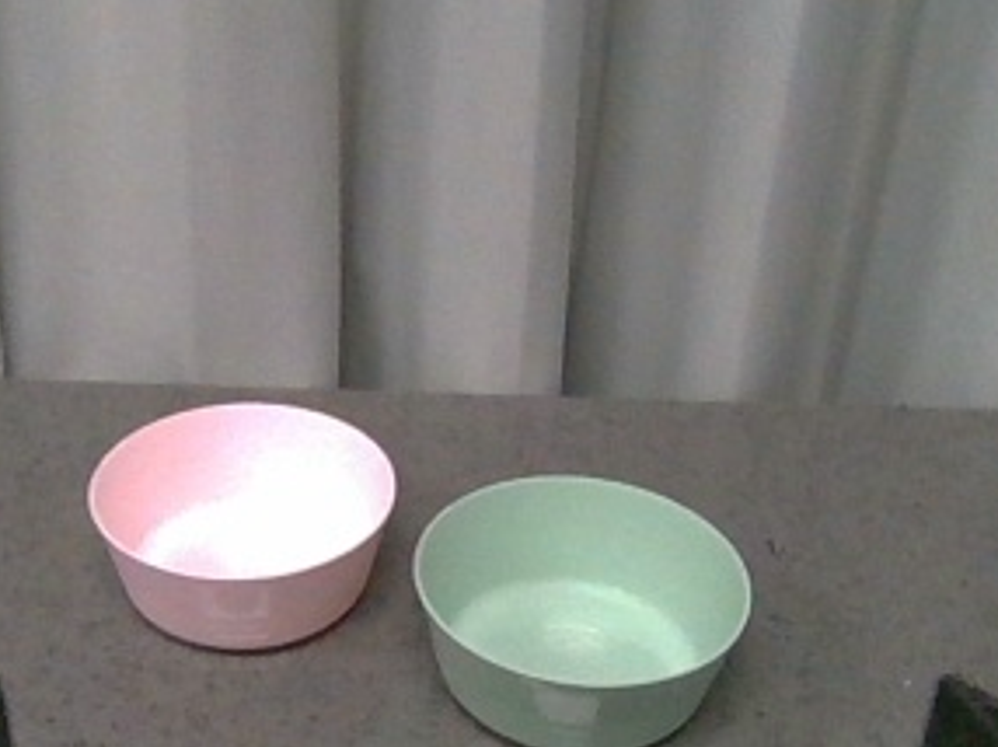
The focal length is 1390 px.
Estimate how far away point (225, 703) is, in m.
0.505
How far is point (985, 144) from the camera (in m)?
0.653
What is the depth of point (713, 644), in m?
0.492
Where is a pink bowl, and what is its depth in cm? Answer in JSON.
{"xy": [242, 507], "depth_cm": 59.8}
